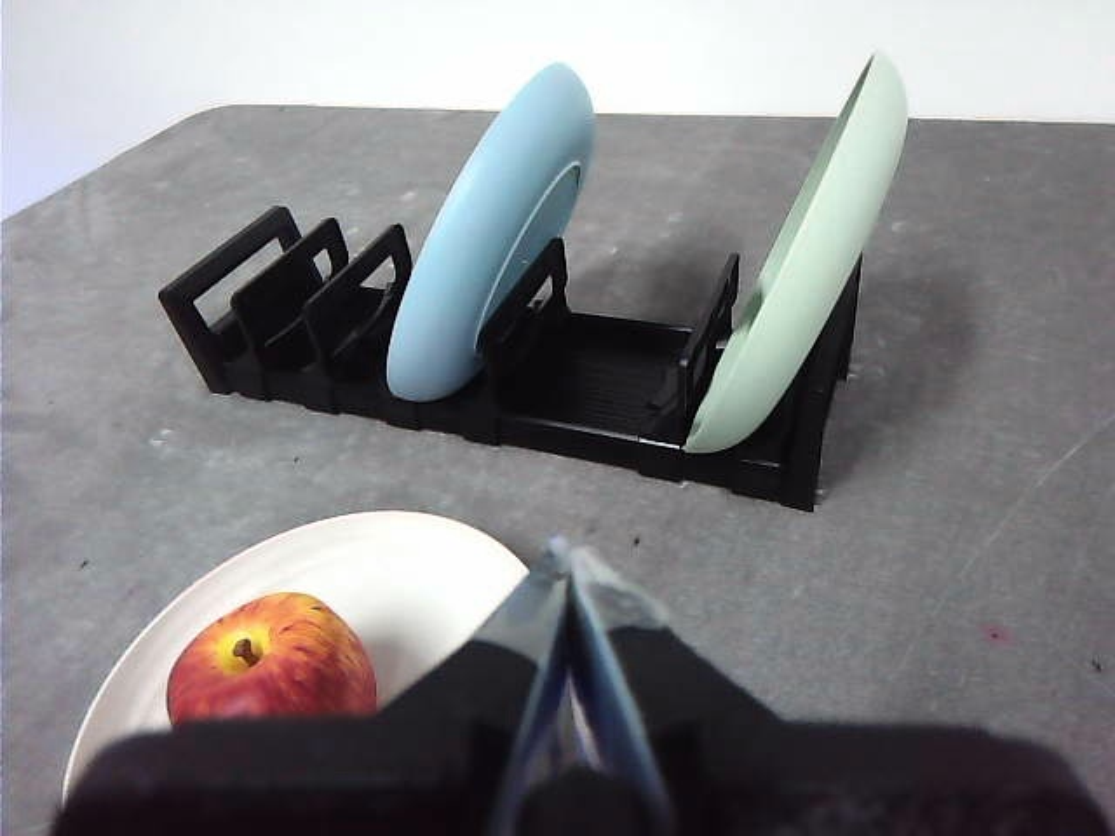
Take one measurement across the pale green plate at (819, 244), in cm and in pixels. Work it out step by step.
True size ≈ 17.0 cm
Edge pixels: (718, 451), (899, 79)
Apparent size = √((899 − 718)² + (451 − 79)²) = 414 px
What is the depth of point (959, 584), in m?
0.348
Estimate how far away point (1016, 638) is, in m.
0.325
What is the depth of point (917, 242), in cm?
55.4
